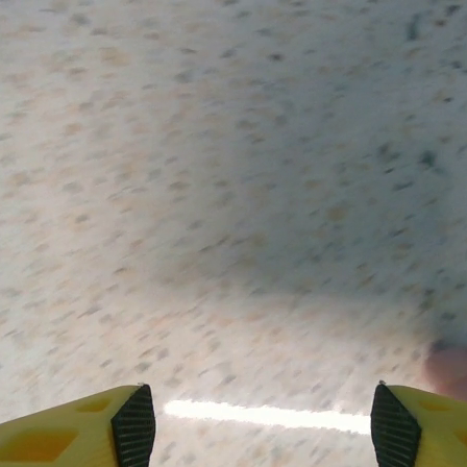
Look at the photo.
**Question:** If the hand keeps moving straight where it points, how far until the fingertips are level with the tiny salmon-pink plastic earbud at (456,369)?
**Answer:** 1.5 cm from the fingertips.

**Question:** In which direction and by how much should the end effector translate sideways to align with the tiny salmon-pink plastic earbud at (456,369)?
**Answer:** It comes to 5.2 cm right.

